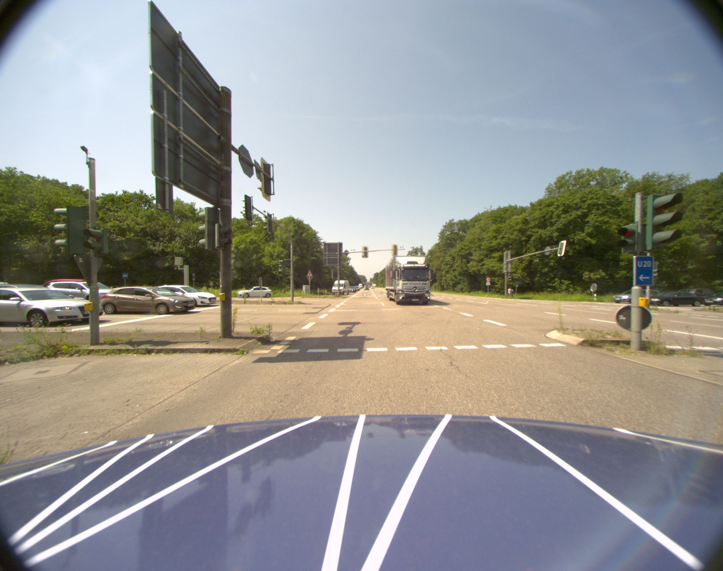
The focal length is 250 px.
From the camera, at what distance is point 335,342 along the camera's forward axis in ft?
24.5

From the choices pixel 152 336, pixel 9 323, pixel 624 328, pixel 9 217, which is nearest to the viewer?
pixel 624 328

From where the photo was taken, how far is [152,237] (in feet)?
119

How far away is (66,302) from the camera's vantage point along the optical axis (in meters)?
10.4

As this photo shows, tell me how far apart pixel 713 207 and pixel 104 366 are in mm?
61272

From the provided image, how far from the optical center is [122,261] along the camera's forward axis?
3265 centimetres

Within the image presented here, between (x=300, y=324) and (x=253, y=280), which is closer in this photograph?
(x=300, y=324)

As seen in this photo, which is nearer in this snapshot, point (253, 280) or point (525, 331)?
point (525, 331)

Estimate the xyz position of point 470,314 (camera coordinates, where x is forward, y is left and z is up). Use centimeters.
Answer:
(1334, -565, -140)

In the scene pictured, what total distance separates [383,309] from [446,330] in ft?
26.8

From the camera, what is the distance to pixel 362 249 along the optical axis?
104 ft

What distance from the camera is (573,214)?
36014 millimetres

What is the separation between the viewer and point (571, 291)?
37.8 meters

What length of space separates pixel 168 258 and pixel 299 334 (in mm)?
36339

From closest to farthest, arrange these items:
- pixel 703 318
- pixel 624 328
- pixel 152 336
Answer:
pixel 624 328, pixel 152 336, pixel 703 318

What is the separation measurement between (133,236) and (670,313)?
53894 millimetres

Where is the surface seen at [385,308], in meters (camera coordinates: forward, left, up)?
(17.42, -1.51, -1.36)

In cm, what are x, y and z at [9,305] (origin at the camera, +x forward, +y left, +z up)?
(942, 1312, -62)

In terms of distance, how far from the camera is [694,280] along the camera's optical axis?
35296mm

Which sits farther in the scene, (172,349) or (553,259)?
(553,259)

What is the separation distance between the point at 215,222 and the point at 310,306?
42.2ft

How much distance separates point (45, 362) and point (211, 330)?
4.11 m

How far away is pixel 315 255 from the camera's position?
54560 mm
